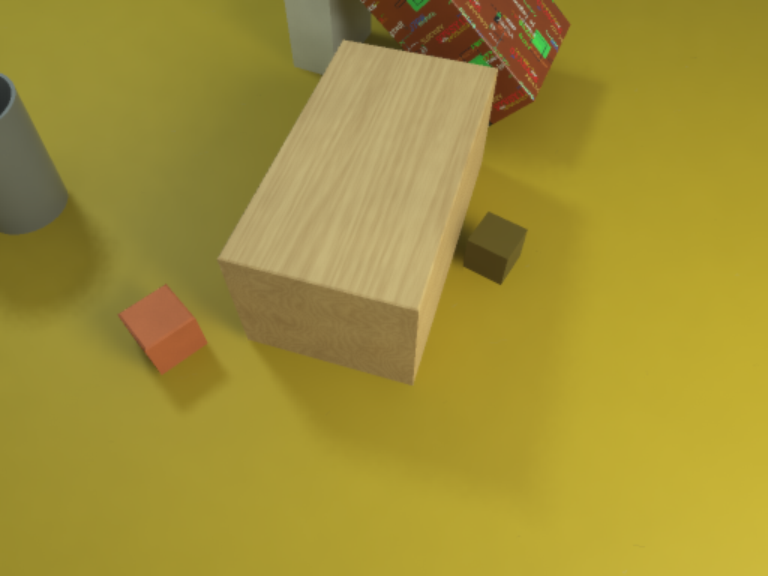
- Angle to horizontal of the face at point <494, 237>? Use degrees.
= 0
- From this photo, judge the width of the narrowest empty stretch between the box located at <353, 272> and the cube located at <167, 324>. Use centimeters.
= 2.1
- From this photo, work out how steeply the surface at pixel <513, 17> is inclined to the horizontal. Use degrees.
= 41
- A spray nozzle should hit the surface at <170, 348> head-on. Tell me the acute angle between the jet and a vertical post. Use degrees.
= 90
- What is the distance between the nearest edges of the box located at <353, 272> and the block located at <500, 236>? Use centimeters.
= 0.7
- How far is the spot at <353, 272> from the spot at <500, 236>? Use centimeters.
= 10.6
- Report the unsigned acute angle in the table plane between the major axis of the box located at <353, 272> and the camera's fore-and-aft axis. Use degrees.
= 18
